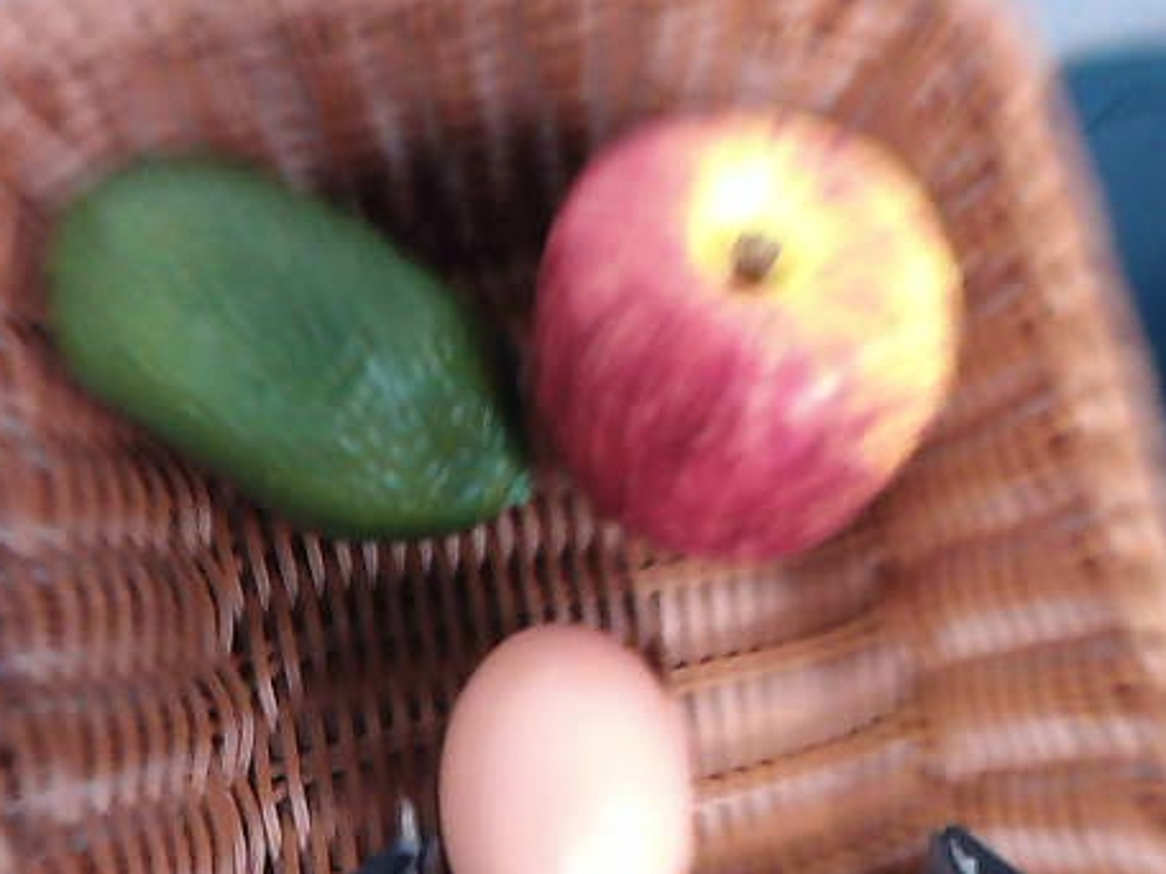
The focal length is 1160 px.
Suppose the camera faces due south. Is the green fruit at column 246, row 320 on the east or west side of the apple?
Answer: East.
Reading the picture like a line of English text, which of the green fruit at column 246, row 320 or the apple would you reach first?
Answer: The green fruit.
Ranked by vertical place in the image, with rank 1 nearest the top edge, which of the apple or the egg at column 566, row 793 has the lower-numbered rank?
Answer: The apple.
